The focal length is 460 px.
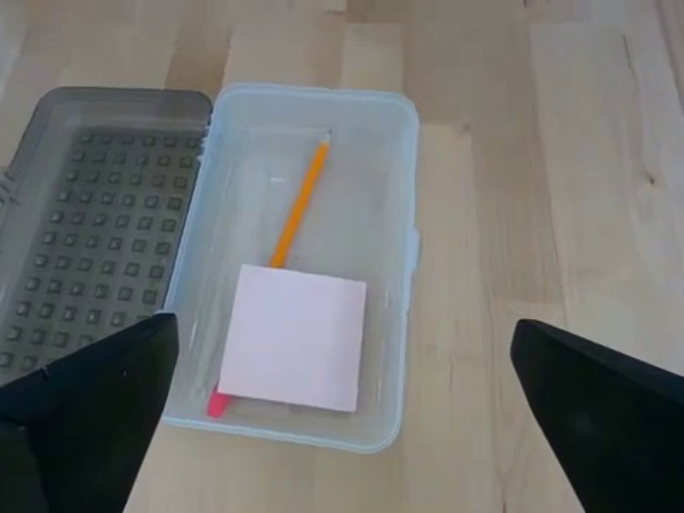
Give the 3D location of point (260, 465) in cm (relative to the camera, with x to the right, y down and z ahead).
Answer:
(-4.6, 11.6, 25.2)

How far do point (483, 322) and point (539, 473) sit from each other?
8.4cm

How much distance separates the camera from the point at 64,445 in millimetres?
62

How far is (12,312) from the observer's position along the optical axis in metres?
0.283

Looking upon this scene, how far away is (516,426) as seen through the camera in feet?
0.850

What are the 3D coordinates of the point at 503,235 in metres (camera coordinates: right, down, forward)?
(0.102, -0.013, 0.303)

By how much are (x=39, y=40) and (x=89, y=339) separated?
0.289 metres

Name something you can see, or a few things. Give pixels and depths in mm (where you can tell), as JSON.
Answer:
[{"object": "clear plastic case", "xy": [308, 271]}, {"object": "orange pencil", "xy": [301, 200], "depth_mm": 308}, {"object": "pink eraser", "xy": [220, 403], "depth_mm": 253}]

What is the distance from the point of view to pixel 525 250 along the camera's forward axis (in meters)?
0.299

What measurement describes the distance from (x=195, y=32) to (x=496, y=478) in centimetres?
39.3

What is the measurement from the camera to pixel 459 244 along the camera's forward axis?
301 mm

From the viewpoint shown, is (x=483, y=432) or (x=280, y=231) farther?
(x=280, y=231)

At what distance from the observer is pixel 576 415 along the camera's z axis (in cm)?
8.9

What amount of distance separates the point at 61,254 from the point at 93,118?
0.365ft

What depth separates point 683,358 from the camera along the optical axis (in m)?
0.272

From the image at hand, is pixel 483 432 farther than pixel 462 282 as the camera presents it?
No

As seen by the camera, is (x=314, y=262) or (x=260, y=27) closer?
(x=314, y=262)

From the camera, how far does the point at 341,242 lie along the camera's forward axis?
0.301 m
